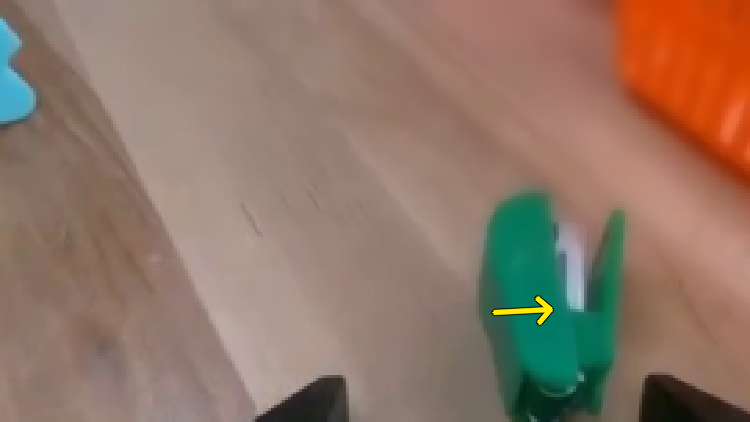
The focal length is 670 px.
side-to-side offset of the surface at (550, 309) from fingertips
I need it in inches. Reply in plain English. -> Should be 0.3 inches to the right.
